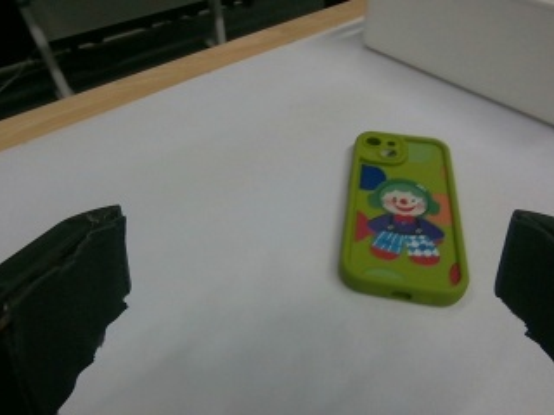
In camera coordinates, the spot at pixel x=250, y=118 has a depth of 35.8cm.
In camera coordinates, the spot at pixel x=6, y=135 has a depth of 38.1cm.
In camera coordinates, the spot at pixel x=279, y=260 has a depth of 24.7cm.
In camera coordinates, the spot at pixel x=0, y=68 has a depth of 166.5cm.
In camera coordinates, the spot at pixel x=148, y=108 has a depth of 37.8cm.
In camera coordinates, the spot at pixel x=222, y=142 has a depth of 33.4cm.
